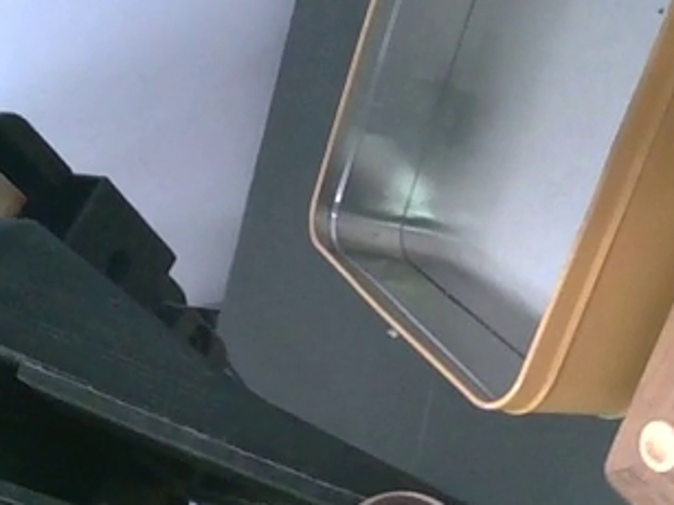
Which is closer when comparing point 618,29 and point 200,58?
point 618,29

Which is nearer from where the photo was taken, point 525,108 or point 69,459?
point 69,459

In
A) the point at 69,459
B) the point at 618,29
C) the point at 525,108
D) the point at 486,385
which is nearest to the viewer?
the point at 69,459

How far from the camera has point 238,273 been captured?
66.2cm

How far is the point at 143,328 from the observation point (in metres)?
0.12

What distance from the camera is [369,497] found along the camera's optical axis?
4.04 inches

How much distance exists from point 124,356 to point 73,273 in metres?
0.01

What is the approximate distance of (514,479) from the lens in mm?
348

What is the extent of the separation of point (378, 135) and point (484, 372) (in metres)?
0.16

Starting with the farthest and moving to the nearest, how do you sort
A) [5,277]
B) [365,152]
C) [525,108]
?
[365,152]
[525,108]
[5,277]

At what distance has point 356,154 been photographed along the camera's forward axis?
43.2 cm

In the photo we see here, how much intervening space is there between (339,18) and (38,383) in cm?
48.3

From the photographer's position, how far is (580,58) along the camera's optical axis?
0.35m

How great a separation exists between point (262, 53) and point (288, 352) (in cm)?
27.1

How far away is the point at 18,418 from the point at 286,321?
1.440 ft

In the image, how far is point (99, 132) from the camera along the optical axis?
0.68m

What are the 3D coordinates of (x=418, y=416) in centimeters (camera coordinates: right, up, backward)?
(4.0, -8.0, -41.7)

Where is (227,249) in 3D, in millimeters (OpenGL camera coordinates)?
(-95, 2, -753)

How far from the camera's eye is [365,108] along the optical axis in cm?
42.3

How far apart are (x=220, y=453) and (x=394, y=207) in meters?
0.35

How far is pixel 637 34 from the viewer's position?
0.32m

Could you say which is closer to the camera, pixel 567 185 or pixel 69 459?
pixel 69 459

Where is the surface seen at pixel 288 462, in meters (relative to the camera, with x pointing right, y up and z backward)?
(-0.006, -0.026, -0.105)
